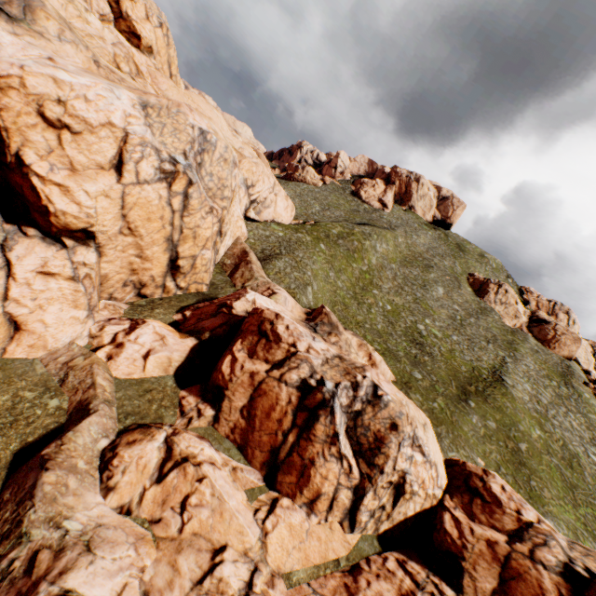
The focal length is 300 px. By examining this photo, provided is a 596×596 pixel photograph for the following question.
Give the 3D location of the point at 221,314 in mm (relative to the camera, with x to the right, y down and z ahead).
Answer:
(-6361, 1349, 24672)

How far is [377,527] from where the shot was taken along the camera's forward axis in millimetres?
17328

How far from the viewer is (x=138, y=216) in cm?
2144

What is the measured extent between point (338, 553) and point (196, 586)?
7482mm

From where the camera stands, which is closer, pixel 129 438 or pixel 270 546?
pixel 270 546

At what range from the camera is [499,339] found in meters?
53.2

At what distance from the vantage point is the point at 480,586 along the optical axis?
14750 mm

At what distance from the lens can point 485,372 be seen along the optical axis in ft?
137

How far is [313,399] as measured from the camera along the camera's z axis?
18219 mm

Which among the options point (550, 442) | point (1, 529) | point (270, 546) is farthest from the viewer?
point (550, 442)

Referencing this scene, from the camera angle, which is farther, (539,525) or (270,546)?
(539,525)

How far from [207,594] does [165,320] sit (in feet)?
59.4

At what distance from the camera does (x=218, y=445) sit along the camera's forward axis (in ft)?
58.0

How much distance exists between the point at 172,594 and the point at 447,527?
47.3 ft

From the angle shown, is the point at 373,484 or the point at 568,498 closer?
the point at 373,484

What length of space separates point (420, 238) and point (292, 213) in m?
40.0

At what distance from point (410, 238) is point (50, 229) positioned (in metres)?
72.2

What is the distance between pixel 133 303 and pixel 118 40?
26791mm

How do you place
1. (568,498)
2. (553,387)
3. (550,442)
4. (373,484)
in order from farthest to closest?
1. (553,387)
2. (550,442)
3. (568,498)
4. (373,484)

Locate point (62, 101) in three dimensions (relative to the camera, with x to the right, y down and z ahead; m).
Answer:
(-12.97, -10.86, 16.44)

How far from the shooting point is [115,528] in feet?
40.0

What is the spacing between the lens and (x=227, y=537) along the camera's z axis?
13453mm

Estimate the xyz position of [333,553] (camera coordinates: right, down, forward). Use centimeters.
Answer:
(185, 1322, 1541)
